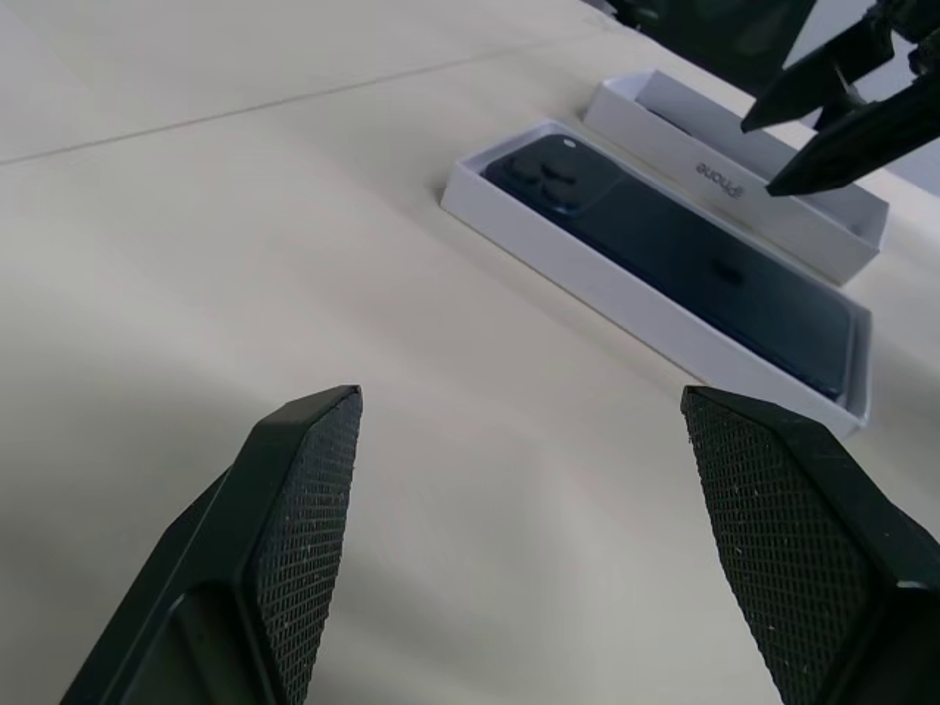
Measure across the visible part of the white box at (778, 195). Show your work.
Real size ~ 18.2 cm
Edges: (595, 89), (877, 253)
Size in pixels = sqrt((877 - 595)**2 + (253 - 89)**2) = 326 px
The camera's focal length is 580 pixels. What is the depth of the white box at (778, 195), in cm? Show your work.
Depth = focal length * real size / size in pixels = 580 * 18.2 / 326 = 32.4 cm
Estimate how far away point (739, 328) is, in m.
0.208
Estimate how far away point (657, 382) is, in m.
0.208
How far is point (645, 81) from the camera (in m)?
0.408
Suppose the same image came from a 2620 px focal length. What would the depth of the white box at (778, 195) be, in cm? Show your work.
Depth = focal length * real size / size in pixels = 2620 * 18.2 / 326 = 146.3 cm
